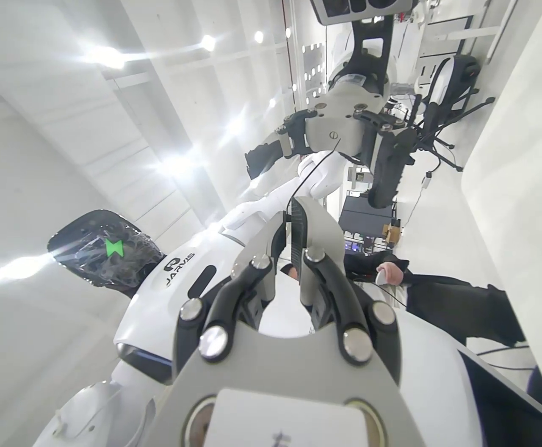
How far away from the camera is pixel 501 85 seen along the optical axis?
162.4 cm

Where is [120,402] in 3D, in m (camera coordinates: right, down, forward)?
(-0.276, 0.320, 0.309)

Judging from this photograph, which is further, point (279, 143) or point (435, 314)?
point (435, 314)

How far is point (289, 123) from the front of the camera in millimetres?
186

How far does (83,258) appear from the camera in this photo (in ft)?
1.435

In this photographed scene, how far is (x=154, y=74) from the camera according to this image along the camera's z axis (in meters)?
2.920

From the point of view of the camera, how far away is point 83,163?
2.540 meters

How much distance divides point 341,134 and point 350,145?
0.043 feet

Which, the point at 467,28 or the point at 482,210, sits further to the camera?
the point at 467,28

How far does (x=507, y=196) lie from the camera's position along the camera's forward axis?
289 mm

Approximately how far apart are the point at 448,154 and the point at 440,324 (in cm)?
258.6

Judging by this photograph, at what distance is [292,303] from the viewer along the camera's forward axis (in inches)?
14.35

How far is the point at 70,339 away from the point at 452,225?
178.68 inches

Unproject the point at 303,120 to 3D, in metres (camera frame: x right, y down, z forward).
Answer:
(0.016, -0.086, 0.184)

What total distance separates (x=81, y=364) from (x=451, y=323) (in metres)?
3.720

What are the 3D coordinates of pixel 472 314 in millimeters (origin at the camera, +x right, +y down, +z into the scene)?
(595, 339, 605)

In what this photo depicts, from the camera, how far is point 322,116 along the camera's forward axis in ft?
0.575

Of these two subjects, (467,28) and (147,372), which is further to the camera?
(467,28)

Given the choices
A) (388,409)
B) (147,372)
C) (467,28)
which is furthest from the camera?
(467,28)

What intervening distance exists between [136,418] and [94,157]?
11.442ft

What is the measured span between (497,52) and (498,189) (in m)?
2.585

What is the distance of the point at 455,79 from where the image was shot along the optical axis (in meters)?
1.969

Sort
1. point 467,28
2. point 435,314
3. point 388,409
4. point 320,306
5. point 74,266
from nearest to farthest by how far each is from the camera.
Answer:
1. point 388,409
2. point 320,306
3. point 74,266
4. point 435,314
5. point 467,28
